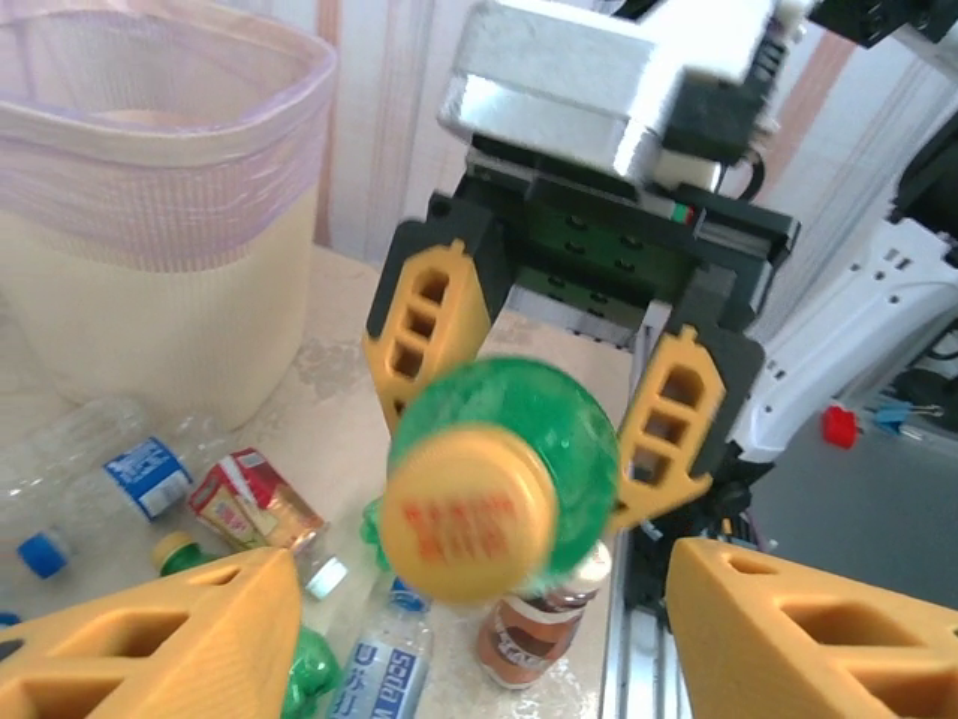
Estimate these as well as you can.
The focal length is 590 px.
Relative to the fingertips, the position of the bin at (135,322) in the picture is higher.
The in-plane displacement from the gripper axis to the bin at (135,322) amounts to 24.7 cm to the left and 9.1 cm down.
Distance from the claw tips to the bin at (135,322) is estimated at 41.1 cm.
